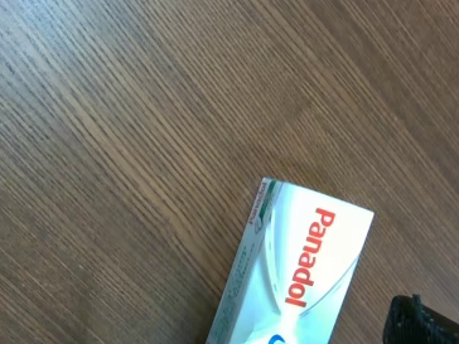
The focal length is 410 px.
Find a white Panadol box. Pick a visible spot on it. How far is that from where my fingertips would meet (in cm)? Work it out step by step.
Where the fingertips would meet: pixel (187, 317), depth ≈ 9.5 cm
White Panadol box: pixel (307, 227), depth ≈ 19.0 cm
Ahead = object depth - fingertip depth = 19.0 - 9.5 = 9.5 cm
Right of the fingertips ≈ 5.4 cm
Down from the fingertips ≈ -0.8 cm
Total distance = √(ahead² + right² + down²) = √(9.5² + 5.4² + (-0.8)²) = 11.0 cm
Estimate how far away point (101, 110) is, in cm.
19.2
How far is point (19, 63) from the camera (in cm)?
18.4
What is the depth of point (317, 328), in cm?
19.5
